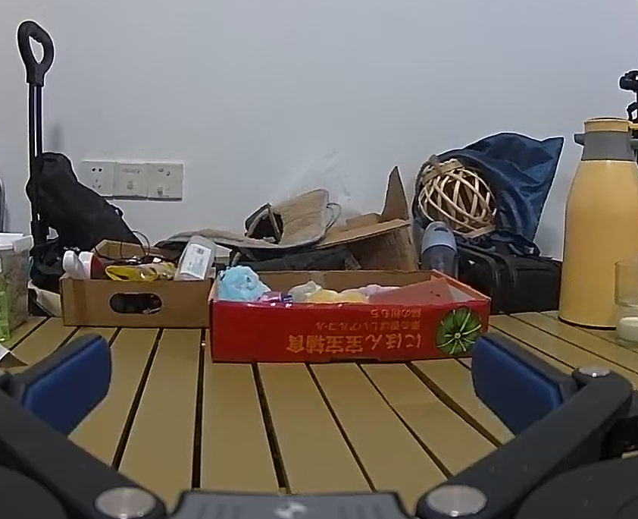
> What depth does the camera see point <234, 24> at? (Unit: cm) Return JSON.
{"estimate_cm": 129.7}
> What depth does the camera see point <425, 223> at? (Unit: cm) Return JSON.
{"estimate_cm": 133.4}
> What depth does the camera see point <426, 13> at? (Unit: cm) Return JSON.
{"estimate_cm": 137.8}
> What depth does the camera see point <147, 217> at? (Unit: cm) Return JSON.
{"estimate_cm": 132.8}
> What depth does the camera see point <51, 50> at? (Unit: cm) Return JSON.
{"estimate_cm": 107.6}
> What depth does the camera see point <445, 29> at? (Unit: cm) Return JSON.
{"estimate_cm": 139.3}
